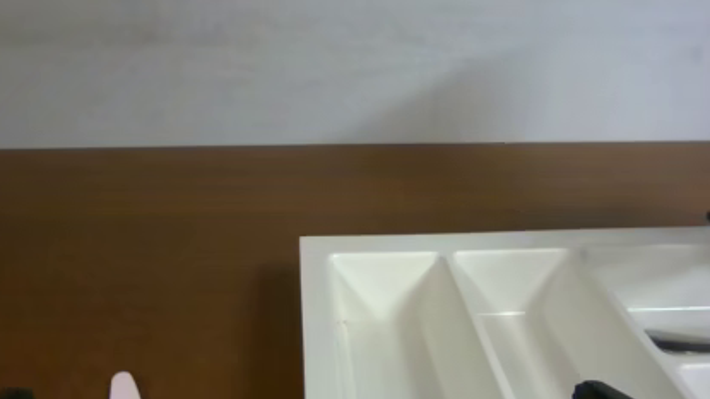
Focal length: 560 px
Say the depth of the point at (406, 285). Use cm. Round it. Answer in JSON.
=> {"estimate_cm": 37}
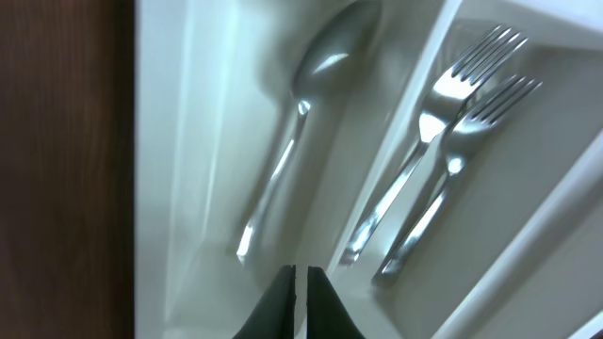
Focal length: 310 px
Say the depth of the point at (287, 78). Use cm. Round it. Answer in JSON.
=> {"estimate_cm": 18}
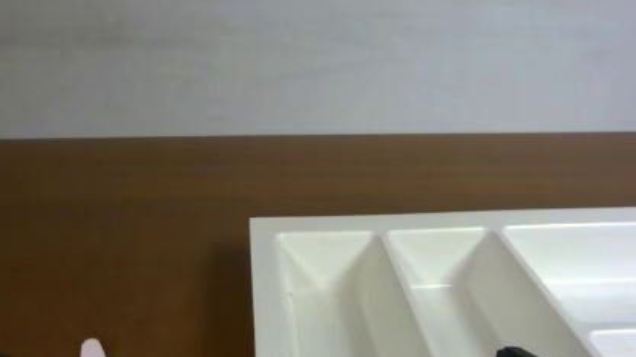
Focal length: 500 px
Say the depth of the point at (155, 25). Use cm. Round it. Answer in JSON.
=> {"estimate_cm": 54}
